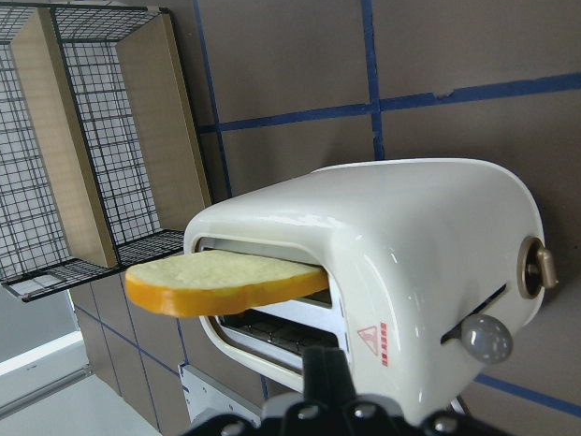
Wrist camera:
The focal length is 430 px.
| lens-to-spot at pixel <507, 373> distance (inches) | 13.8 |
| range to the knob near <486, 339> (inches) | 7.8 |
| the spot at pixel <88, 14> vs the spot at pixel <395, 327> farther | spot at pixel <88, 14> |
